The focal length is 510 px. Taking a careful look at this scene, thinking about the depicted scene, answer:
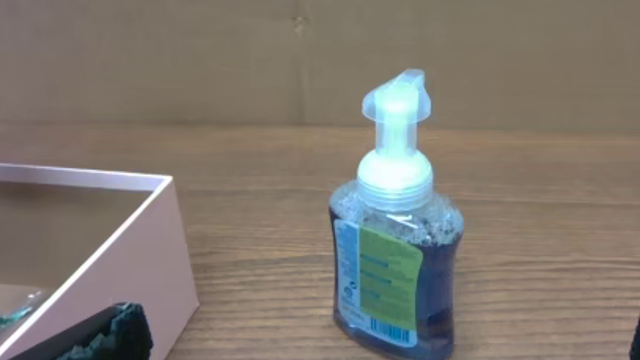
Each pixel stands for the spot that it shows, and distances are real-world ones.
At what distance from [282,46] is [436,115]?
0.202 metres

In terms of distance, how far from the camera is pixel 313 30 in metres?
0.582

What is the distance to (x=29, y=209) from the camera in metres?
0.362

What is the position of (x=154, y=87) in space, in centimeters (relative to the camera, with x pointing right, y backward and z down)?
(-19.9, -64.7, -11.5)

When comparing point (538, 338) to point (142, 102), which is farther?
point (142, 102)

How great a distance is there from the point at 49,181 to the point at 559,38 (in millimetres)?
509

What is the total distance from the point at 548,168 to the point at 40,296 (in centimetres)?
46.6

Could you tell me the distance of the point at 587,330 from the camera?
0.325m

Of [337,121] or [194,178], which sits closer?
[194,178]

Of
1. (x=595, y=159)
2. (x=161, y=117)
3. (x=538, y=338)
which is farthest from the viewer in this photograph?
(x=161, y=117)

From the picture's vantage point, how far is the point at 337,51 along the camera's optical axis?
1.936 feet

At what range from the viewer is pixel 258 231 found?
0.450 metres

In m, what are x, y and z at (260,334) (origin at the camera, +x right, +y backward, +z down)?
(-0.038, -0.349, 0.100)

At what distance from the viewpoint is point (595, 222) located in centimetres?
42.8

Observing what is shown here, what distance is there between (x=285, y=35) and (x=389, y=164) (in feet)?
1.190

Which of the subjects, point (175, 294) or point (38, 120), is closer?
point (175, 294)

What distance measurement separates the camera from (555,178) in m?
0.497

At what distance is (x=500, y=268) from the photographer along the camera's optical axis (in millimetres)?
386

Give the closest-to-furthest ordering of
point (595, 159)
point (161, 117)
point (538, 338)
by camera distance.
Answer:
point (538, 338) < point (595, 159) < point (161, 117)

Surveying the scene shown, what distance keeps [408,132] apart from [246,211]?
24.8 cm

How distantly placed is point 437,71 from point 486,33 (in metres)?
0.070

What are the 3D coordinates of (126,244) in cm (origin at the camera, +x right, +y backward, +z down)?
(-9.9, -28.3, 3.3)

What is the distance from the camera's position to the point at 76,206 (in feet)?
1.145
